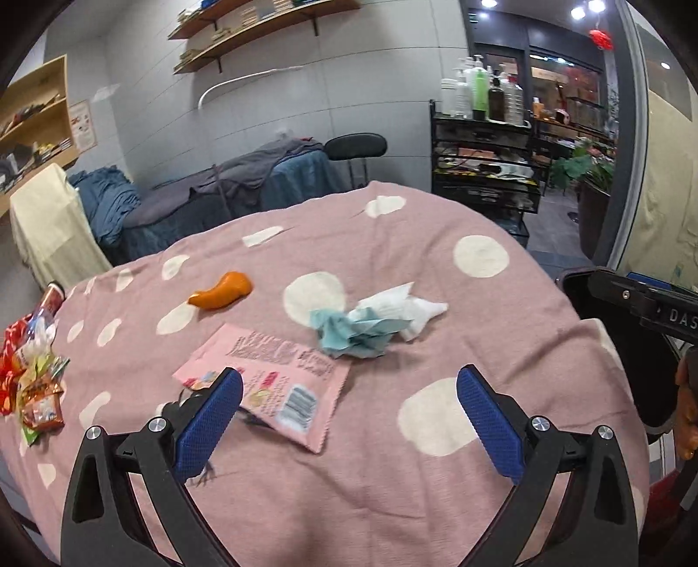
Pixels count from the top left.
Query: Looking at this photo, what's the depth of pixel <177, 313>?
Options: 667 millimetres | 311 millimetres | 1435 millimetres
Result: 311 millimetres
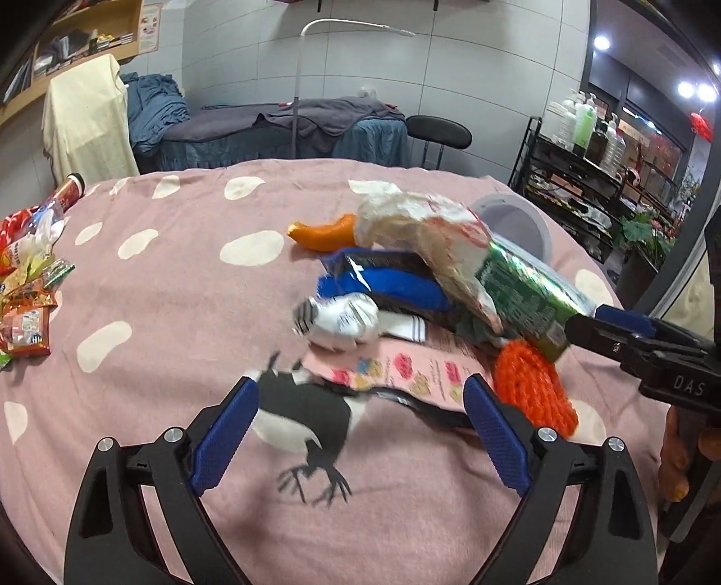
Query: Looking at this photo, what's the depth of pixel <187, 296>?
Options: 411 millimetres | 212 millimetres
Result: 212 millimetres
